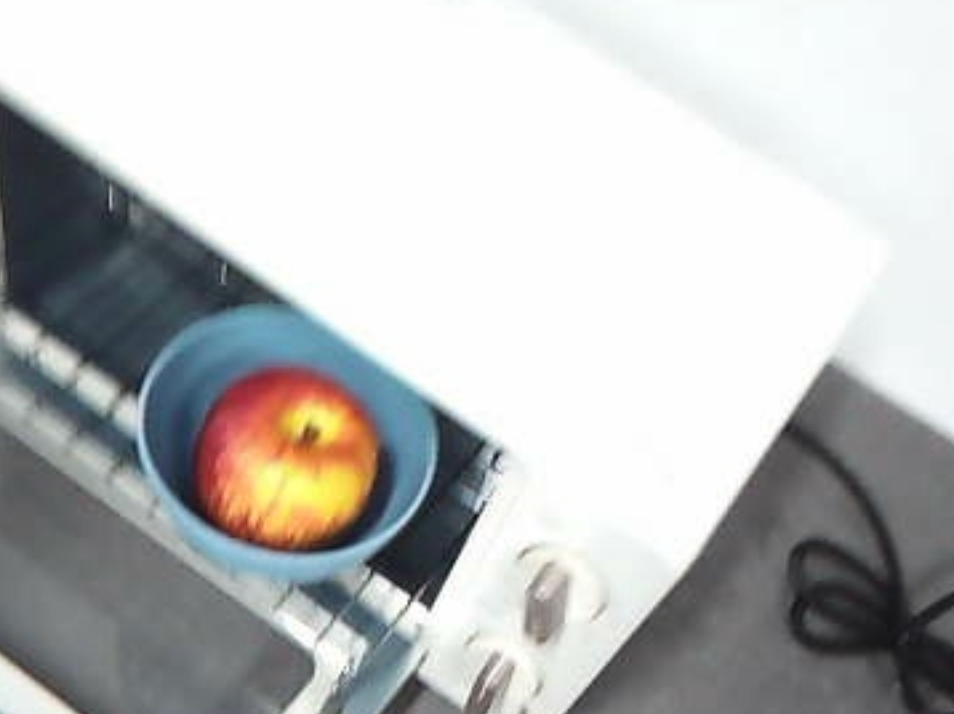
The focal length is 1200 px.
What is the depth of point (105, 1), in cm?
46.6
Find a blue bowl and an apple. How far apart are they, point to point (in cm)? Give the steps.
Blue bowl: at (230, 345), depth ~ 49.1 cm
Apple: at (289, 446), depth ~ 45.7 cm
Difference across the image ~ 5.2 cm
Depth difference = 49.1 - 45.7 = 3.4 cm
Distance = sqrt(difference across the image**2 + depth difference**2) = sqrt(5.2**2 + 3.4**2) = 6.2 cm
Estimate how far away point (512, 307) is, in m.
0.439
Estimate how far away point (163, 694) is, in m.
0.554
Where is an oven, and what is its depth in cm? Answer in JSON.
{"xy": [182, 110], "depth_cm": 44.7}
